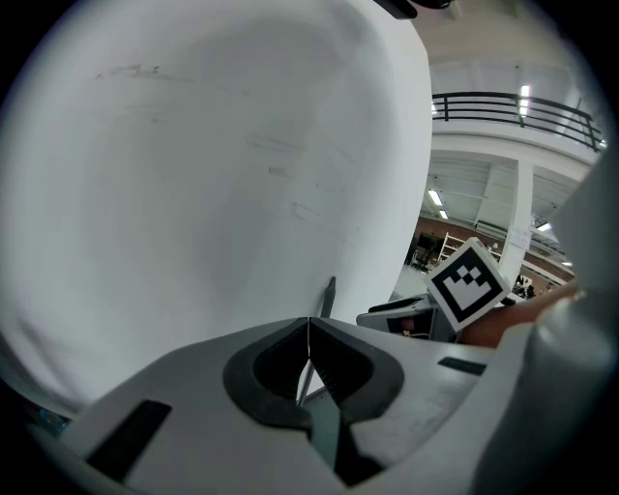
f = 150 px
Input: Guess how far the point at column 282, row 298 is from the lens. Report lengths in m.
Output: about 0.245 m
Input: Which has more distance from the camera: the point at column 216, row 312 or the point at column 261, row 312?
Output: the point at column 261, row 312
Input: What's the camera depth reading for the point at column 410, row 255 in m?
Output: about 5.714 m
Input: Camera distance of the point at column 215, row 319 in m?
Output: about 0.185 m
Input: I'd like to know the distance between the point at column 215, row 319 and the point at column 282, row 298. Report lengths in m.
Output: about 0.115 m
